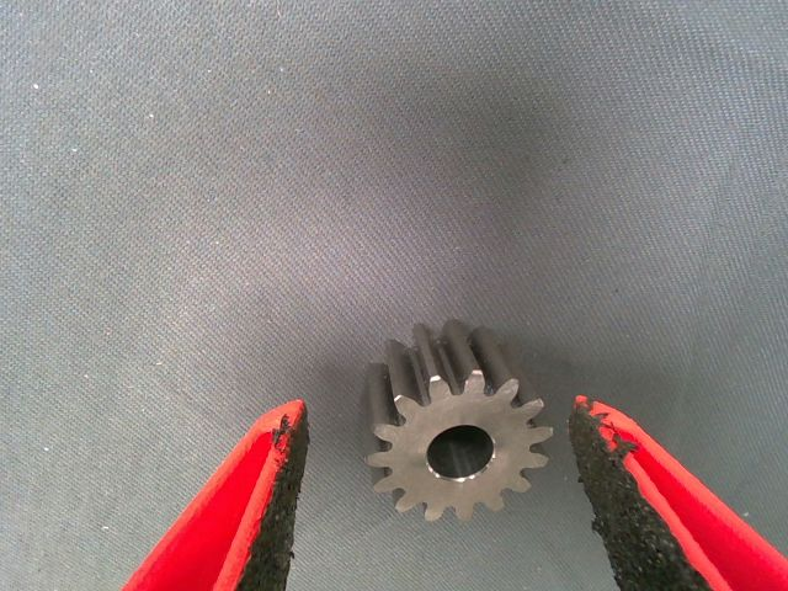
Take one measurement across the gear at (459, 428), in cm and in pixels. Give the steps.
Physical size ≈ 4.8 cm
Endpoints: (457, 321), (461, 518)
Size in pixels = √((461 - 457)² + (518 - 321)²) = 197 px
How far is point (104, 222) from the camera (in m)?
0.105
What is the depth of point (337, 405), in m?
0.129
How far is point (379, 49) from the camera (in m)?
0.099
